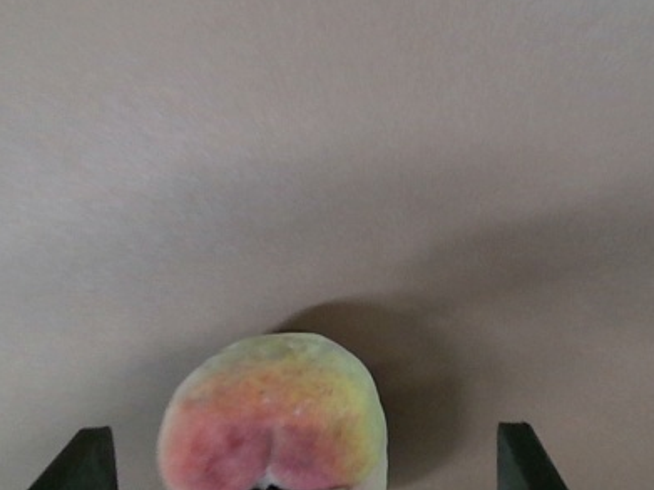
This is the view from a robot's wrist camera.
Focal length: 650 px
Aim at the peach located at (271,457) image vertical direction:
Down
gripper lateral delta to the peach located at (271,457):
Left 0.012 meters
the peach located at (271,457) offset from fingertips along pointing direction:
0.027 meters
